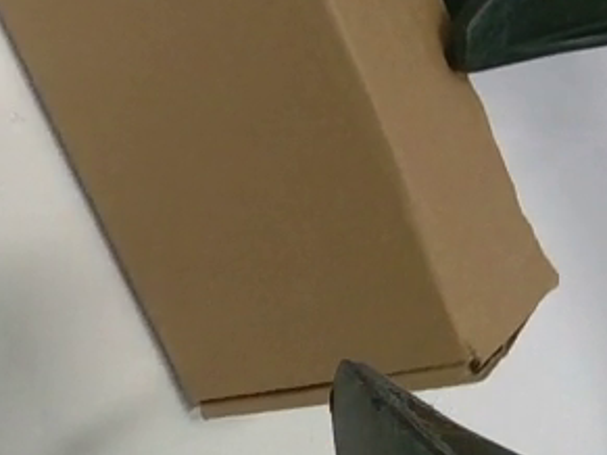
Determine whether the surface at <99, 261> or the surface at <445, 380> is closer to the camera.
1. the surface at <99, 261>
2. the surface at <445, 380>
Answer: 2
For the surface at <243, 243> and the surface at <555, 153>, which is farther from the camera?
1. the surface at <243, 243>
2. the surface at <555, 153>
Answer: 2
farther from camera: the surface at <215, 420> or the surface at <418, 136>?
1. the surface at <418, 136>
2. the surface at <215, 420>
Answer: 2
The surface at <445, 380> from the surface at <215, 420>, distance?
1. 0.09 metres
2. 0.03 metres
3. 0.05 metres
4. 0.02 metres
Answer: 1
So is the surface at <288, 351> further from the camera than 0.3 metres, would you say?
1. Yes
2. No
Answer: 2
